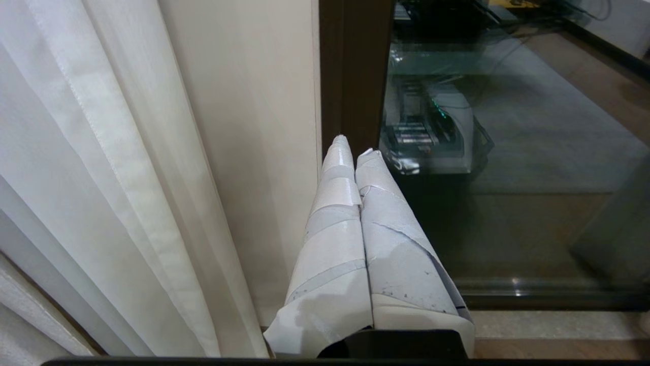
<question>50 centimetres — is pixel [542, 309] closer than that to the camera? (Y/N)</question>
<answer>N</answer>
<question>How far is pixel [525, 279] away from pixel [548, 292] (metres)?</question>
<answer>Roughly 0.081 metres</answer>
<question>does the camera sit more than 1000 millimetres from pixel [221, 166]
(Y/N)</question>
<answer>N</answer>
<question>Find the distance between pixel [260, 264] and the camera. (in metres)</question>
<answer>Roughly 0.717 metres</answer>
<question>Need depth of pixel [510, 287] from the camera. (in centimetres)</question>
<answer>Roughly 101.2 centimetres</answer>
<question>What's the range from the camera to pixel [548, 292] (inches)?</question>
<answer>Roughly 39.9 inches</answer>
